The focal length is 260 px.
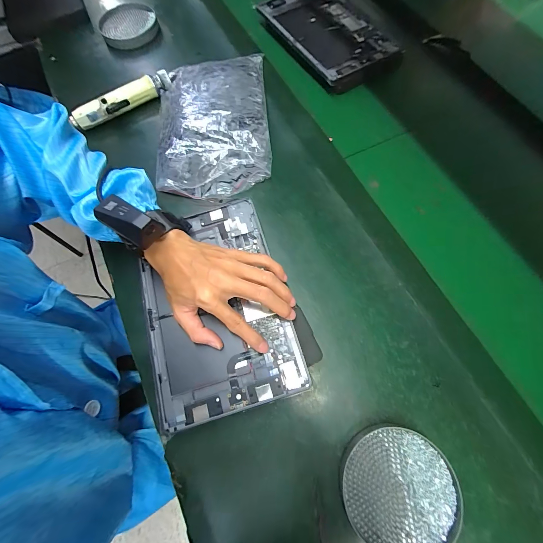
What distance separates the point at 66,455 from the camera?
23.5cm

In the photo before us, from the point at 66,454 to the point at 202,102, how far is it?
0.481 m

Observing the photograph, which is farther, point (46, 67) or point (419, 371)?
point (46, 67)

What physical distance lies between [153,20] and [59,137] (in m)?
0.418

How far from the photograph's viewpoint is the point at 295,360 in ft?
0.998

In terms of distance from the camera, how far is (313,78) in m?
0.489

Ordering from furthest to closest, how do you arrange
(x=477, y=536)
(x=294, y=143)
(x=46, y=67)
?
1. (x=46, y=67)
2. (x=294, y=143)
3. (x=477, y=536)

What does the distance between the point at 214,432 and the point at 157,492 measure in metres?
0.250

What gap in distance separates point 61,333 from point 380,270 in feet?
1.240

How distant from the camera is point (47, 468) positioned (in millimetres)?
217

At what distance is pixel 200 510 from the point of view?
11.25 inches

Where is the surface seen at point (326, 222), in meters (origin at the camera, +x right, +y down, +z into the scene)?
(0.080, -0.072, 0.385)

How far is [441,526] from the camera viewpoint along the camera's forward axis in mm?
260

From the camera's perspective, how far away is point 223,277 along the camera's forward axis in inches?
10.85

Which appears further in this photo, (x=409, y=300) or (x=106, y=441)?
(x=409, y=300)

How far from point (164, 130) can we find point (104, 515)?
495mm

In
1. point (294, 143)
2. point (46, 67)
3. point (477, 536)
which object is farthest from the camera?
point (46, 67)

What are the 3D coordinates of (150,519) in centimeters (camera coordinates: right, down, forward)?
(-41.0, 84.3, 90.0)

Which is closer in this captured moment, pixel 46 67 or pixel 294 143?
pixel 294 143

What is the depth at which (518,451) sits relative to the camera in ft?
0.932

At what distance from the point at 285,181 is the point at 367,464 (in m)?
0.381

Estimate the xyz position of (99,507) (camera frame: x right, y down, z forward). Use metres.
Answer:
(-0.179, 0.244, 0.274)

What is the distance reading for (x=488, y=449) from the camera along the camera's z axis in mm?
286
